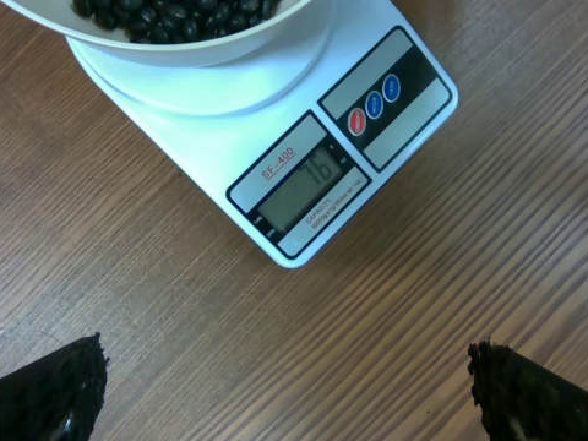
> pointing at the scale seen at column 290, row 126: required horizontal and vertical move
Left 0.4cm and up 2.2cm.
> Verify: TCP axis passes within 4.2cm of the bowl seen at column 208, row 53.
No.
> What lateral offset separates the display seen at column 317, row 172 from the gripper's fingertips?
Right 1.1cm.
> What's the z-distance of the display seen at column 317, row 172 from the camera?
About 22.8cm.
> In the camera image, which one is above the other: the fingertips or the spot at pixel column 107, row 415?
The fingertips.
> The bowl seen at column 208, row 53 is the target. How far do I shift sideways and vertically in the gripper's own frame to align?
Left 3.2cm and up 6.4cm.
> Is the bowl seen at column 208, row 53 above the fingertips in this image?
Yes.
